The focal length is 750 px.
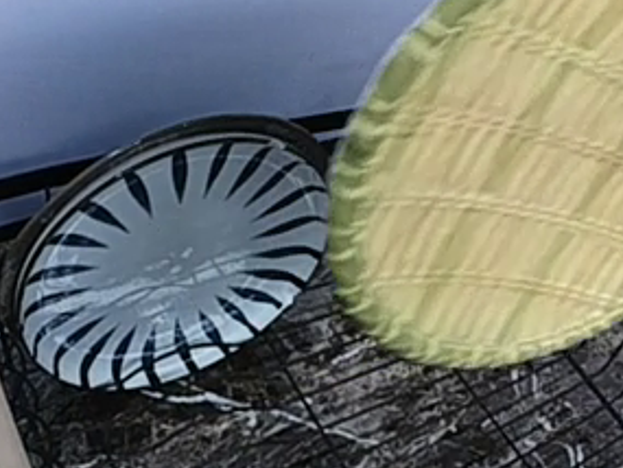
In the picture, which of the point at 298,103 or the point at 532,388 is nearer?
the point at 532,388

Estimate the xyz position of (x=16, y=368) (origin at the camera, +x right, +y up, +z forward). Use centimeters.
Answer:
(-19.5, -8.8, 46.4)

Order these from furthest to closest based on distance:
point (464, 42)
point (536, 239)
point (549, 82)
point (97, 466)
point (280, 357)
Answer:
point (280, 357), point (97, 466), point (536, 239), point (549, 82), point (464, 42)

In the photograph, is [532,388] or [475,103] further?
[532,388]

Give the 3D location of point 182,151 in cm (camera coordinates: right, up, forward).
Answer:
(-6.5, 4.1, 37.3)

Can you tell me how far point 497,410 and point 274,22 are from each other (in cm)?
35.8

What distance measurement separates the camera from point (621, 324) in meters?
0.63

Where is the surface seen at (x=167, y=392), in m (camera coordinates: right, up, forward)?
(-0.097, -0.106, 0.490)

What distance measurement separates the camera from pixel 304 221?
18.44 inches

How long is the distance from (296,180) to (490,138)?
0.768ft

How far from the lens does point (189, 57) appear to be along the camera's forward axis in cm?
58.8

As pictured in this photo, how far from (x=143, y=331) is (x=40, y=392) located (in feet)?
0.28

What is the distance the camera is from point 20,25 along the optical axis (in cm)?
47.9

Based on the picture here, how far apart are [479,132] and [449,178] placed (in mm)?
16

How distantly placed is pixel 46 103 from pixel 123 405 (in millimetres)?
232

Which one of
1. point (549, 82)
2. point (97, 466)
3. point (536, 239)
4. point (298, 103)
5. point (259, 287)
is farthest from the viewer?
point (298, 103)

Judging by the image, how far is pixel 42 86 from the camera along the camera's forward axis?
0.52 m

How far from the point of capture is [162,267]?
43.2cm

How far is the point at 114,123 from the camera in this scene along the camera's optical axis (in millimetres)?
589

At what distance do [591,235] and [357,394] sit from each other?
29.9cm

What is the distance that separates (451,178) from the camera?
214mm

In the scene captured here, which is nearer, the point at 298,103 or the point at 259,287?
the point at 259,287

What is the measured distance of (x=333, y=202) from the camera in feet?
0.66
